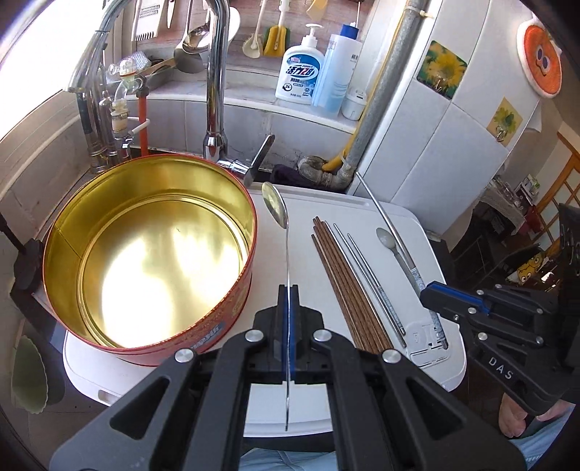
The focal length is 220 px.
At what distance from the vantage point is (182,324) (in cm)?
21.7

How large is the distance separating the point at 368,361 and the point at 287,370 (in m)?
0.031

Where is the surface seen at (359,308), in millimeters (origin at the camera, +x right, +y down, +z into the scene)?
(95, 94, 274)

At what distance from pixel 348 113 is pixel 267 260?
364 millimetres

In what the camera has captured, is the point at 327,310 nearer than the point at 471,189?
Yes

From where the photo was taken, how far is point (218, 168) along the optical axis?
270 millimetres

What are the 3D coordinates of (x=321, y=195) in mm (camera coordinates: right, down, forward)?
(65, -80, 412)

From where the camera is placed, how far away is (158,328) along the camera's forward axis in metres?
0.207

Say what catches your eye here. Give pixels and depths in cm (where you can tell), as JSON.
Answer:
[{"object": "red tin", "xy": [231, 315]}, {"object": "green cup", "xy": [28, 377]}, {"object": "metal spoon", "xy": [275, 210], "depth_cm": 17.7}]

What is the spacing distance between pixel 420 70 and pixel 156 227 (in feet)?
1.573

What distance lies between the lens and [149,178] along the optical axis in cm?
29.3

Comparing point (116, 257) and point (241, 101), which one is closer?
point (116, 257)

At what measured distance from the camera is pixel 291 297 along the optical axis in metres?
0.109

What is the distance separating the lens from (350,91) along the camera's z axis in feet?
1.265

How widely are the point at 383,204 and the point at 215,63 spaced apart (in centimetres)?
41.1

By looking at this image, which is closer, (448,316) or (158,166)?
(448,316)

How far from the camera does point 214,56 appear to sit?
0.224 metres

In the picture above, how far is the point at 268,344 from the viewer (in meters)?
0.080
